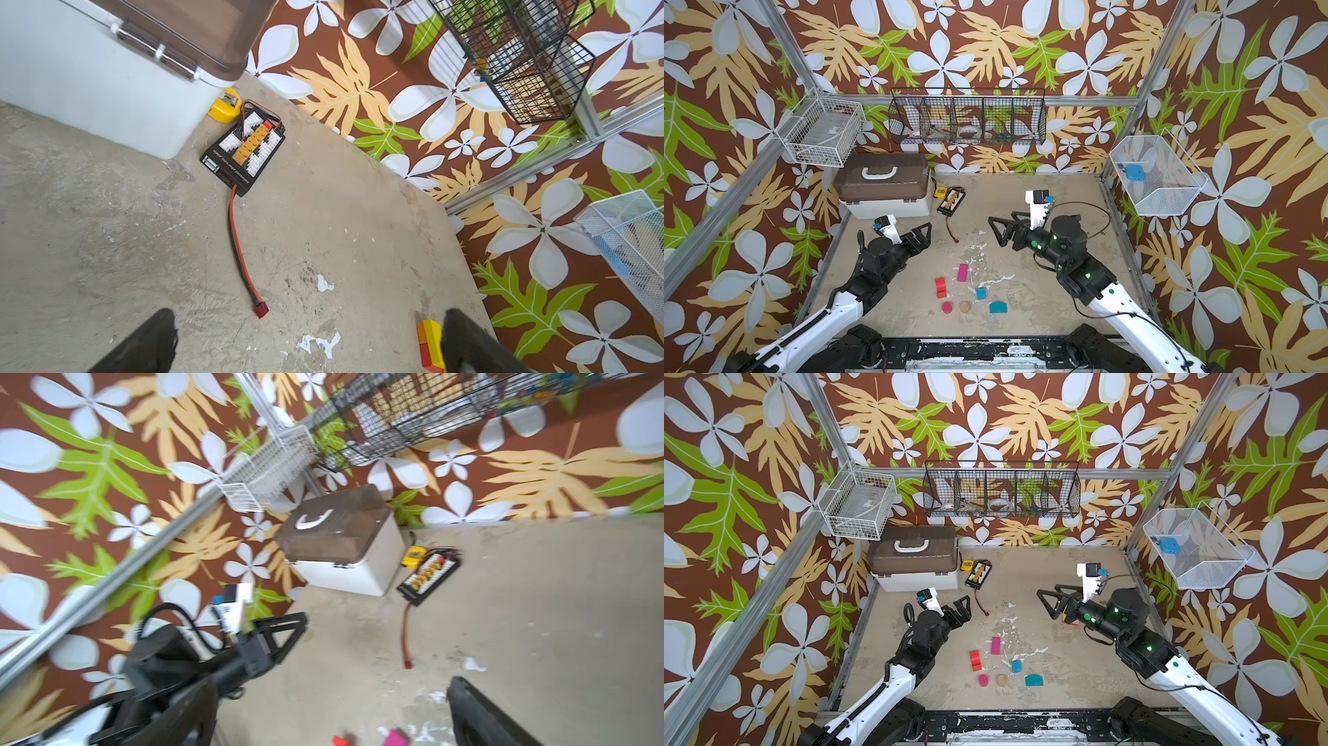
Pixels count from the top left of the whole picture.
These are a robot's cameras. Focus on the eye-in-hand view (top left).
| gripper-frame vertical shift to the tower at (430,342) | Down 321 mm. |
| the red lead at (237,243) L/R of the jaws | Left. |
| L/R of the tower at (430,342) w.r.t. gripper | Right. |
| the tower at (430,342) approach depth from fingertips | 202 mm. |
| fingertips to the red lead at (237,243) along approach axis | 174 mm. |
